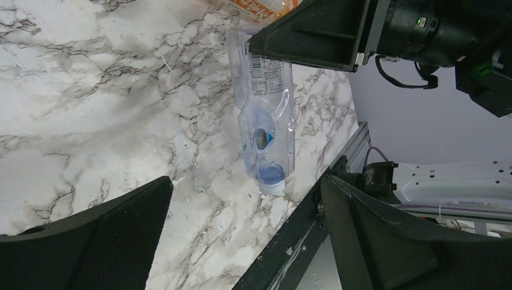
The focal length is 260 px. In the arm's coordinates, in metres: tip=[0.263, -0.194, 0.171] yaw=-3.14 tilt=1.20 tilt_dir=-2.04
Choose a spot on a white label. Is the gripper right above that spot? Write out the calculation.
White label: pixel (265, 69)
Spot straight below the gripper: (121, 178)
Gap right in the picture ≈ 0.053 m
Gap up in the picture ≈ 0.091 m
Picture right, in the arm's axes = (cos(yaw), sin(yaw)) = (cos(-3.14), sin(-3.14)) = (-1.000, -0.002)
Picture up, in the arm's axes = (-sin(yaw), cos(yaw)) = (0.002, -1.000)
Move = gap right × picture right + gap up × picture up = 0.053 × (-1.000, -0.002) + 0.091 × (0.002, -1.000) = (-0.053, -0.091) m
New position = tip + move = (0.263, -0.194) + (-0.053, -0.091) = (0.210, -0.285) m
Distance to move = √((-0.053)² + (-0.091)²) = 0.105 m
Lined up (within 0.02 m)? 0.105 ≥ 0.02, so no
